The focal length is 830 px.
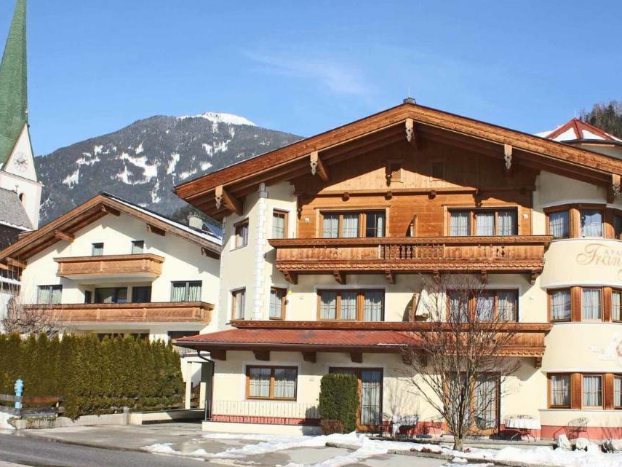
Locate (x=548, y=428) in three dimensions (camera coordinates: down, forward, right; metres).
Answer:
(6.68, 28.18, 8.16)

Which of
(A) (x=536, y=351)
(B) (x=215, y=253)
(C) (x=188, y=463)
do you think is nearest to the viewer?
(C) (x=188, y=463)

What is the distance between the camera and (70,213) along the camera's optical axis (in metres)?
44.7

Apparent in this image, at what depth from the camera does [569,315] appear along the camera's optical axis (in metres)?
29.0

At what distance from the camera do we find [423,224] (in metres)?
31.2

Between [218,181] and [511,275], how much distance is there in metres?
11.7

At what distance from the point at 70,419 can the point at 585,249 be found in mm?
19260

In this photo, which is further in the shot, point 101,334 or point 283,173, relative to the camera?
point 101,334

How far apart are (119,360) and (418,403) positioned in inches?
476

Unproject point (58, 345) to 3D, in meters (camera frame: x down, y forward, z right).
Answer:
(4.02, 29.79, -9.05)

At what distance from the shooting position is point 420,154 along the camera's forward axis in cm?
3194

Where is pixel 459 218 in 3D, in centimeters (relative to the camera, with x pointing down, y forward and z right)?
(-57, 3113, 558)

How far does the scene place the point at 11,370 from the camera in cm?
2924

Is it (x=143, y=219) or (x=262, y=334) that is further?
(x=143, y=219)

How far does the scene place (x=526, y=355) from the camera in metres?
28.0

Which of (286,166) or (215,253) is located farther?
(215,253)

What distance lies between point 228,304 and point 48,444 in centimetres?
1196

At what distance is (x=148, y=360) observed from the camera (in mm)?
35242

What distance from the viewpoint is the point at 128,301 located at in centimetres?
4564

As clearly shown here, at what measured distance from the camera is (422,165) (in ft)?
104

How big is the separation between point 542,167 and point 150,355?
17858 mm

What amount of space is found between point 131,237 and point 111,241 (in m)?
1.30

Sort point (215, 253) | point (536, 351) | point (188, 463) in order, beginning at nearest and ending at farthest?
point (188, 463)
point (536, 351)
point (215, 253)
